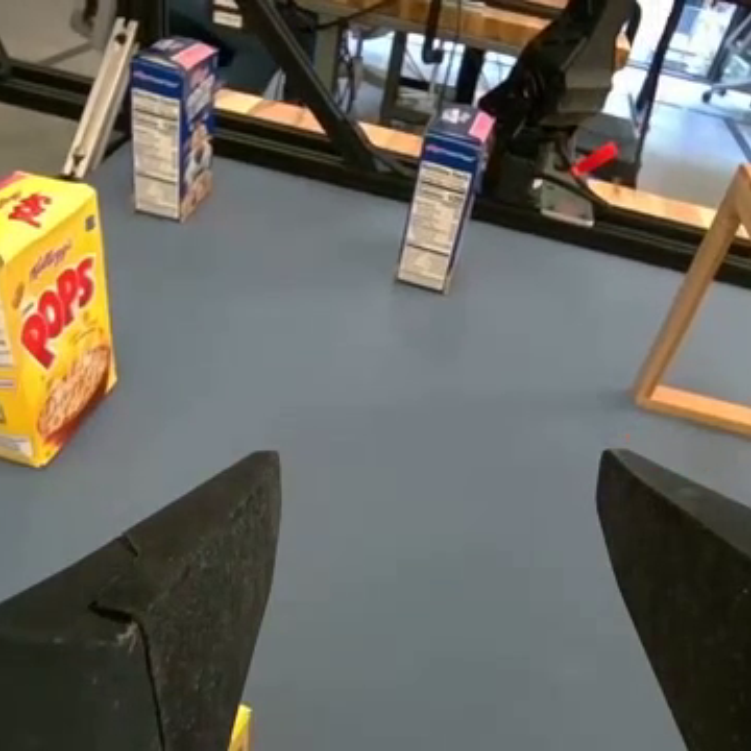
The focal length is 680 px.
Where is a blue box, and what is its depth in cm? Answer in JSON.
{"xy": [176, 63], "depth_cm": 46.4}
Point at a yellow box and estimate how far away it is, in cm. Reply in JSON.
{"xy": [9, 253], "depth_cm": 26.4}
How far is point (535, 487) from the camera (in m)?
0.380
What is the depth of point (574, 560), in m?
0.345
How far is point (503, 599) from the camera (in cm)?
31.9
